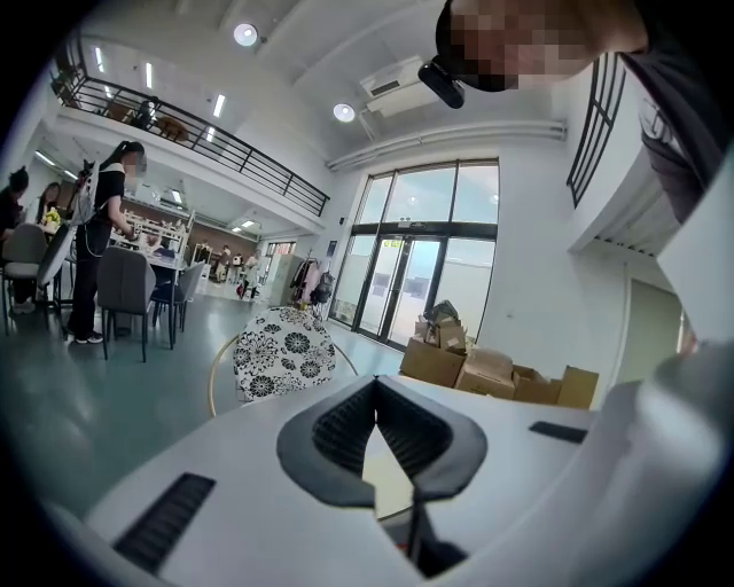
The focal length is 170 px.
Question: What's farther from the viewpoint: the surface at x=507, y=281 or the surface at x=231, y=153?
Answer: The surface at x=231, y=153

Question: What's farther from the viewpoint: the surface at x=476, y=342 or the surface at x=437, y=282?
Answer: The surface at x=437, y=282

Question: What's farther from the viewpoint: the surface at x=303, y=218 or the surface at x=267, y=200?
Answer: The surface at x=303, y=218

